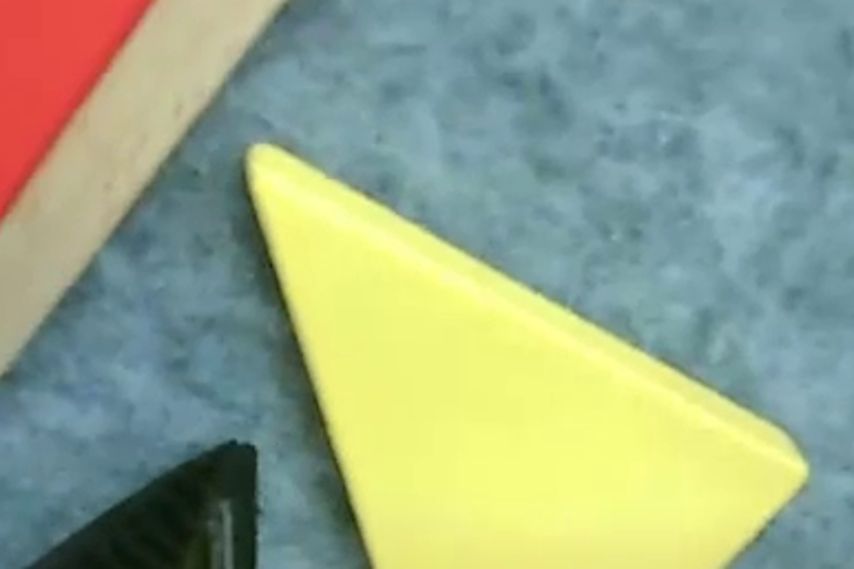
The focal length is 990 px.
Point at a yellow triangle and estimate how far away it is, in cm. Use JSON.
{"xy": [552, 490], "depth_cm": 10.9}
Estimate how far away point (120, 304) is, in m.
0.111
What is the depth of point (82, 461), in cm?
11.8
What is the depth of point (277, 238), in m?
0.100
